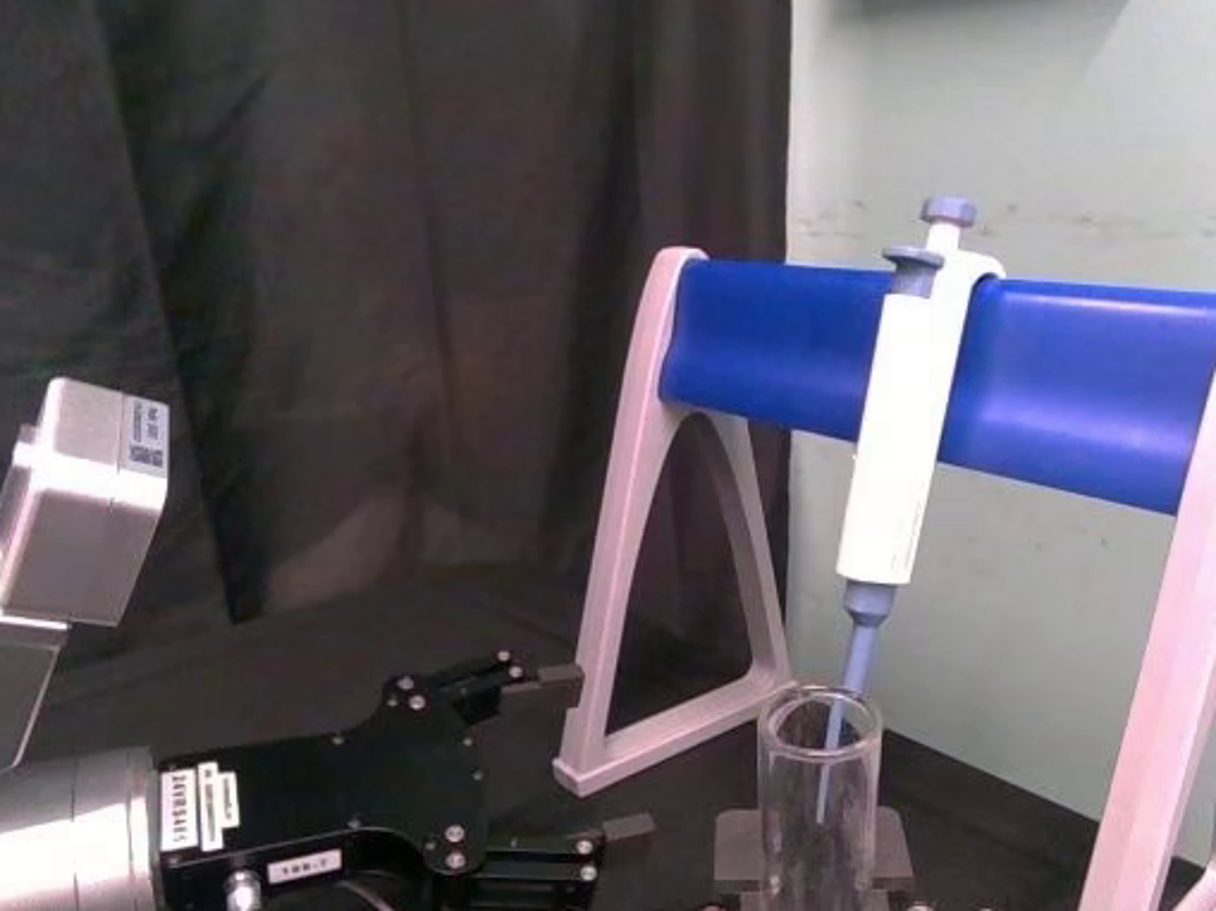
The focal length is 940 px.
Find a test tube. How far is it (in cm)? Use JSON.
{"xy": [815, 775], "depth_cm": 13.6}
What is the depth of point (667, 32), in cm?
74.1
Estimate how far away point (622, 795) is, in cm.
50.2
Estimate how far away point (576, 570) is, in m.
0.87
